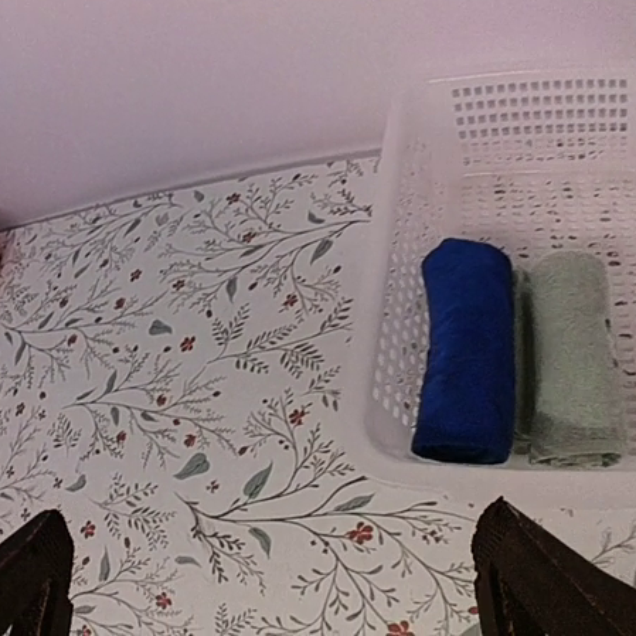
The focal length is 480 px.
Question: Shifting the gripper to the camera's right: is that moving closer to the pale green cloth roll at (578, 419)?
a: no
b: yes
Answer: b

Question: Does the pale green cloth roll lie within pixel columns 0 to width / 2?
a: no
b: yes
Answer: a

Question: Should someone behind the camera, looking the same way, grab the white plastic basket at (534, 162) with their right or left hand if they want to reach across their body?
a: right
b: left
Answer: b

